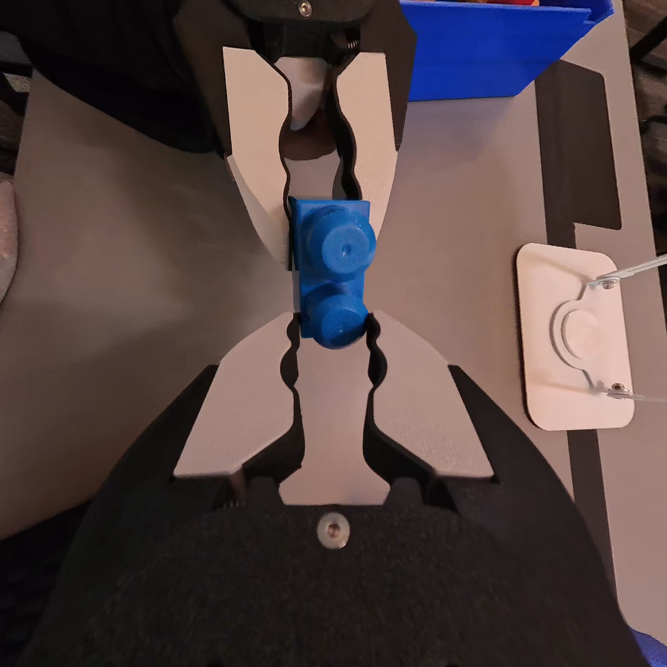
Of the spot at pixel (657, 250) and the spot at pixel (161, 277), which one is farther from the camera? The spot at pixel (657, 250)
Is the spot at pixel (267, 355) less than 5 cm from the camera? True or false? False
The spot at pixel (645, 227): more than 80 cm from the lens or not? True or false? False
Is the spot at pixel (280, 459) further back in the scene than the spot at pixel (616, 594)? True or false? False
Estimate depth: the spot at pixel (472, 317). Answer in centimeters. 32.2 cm
